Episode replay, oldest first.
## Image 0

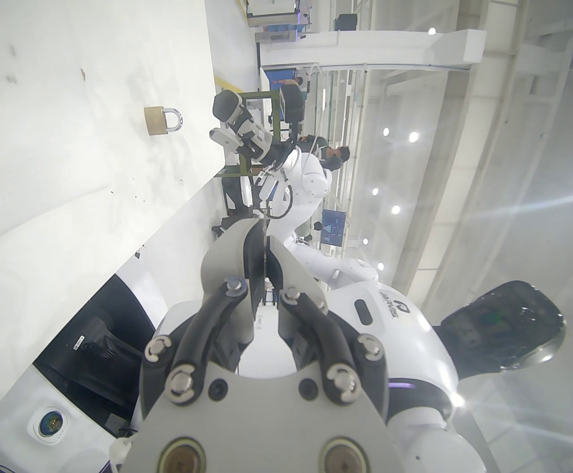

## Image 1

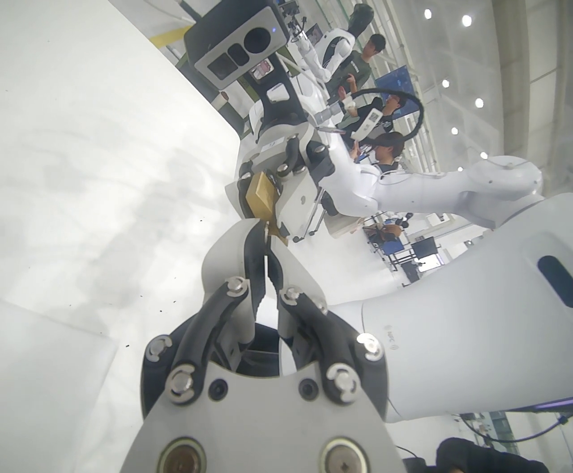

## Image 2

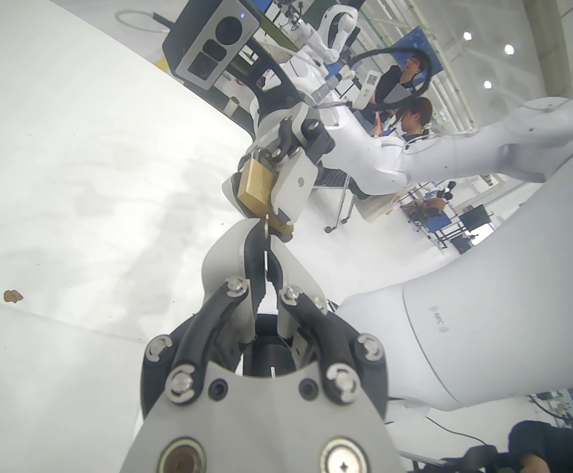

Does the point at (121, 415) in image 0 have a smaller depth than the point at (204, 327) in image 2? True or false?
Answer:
False
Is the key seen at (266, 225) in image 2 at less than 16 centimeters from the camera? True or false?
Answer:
True
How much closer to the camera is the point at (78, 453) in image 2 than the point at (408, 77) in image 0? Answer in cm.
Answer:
408.2
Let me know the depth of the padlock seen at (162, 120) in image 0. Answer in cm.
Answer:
35.9
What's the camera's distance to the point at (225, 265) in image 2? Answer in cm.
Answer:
10.4
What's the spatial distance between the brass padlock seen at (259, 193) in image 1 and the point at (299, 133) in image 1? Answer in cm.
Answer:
8.7
